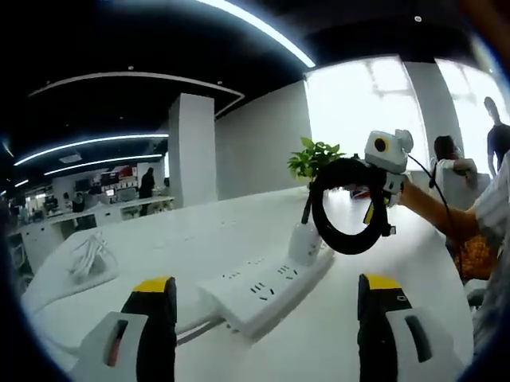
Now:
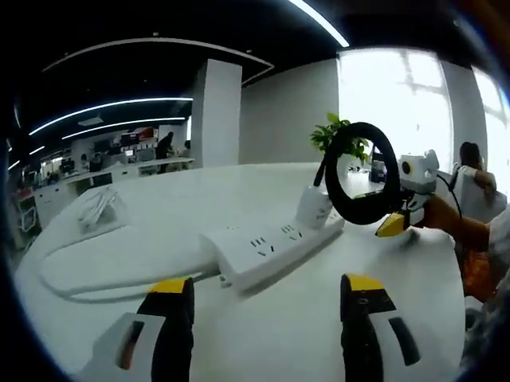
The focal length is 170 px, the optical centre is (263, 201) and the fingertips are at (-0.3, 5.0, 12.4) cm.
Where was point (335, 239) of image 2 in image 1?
[329, 268]
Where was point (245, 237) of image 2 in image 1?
[245, 285]
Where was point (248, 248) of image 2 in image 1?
[249, 295]
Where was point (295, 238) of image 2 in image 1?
[291, 277]
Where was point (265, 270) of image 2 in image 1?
[268, 313]
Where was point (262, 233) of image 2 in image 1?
[260, 278]
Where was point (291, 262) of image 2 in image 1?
[290, 300]
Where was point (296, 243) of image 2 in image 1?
[293, 281]
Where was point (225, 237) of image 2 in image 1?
[224, 288]
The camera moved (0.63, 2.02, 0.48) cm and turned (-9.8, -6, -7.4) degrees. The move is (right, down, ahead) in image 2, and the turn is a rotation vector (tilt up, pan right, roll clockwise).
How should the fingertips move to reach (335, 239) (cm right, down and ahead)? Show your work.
Match in image 1: (329, 268)
Lens distortion: too large to triangulate
Depth by eye ~ 23.3 cm
Right of the camera ~ 10.8 cm
Down from the camera ~ 5.8 cm
Offset = (right, down, depth) - fingertips = (10.8, 5.8, 23.3) - (-0.3, 5.0, 12.4) = (11.1, 0.8, 10.9) cm
Would the fingertips close on that exact spot? no
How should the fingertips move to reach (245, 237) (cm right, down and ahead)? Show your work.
Match in image 1: (245, 285)
Lens distortion: too large to triangulate
Depth by eye ~ 17.9 cm
Right of the camera = (x - centre x) * depth / focal length = (245 - 263) * 17.9 / 170 = -1.9 cm
Down from the camera = (y - centre y) * depth / focal length = (237 - 201) * 17.9 / 170 = 3.8 cm
Offset = (right, down, depth) - fingertips = (-1.9, 3.8, 17.9) - (-0.3, 5.0, 12.4) = (-1.6, -1.2, 5.5) cm
Would the fingertips close on that exact spot? no
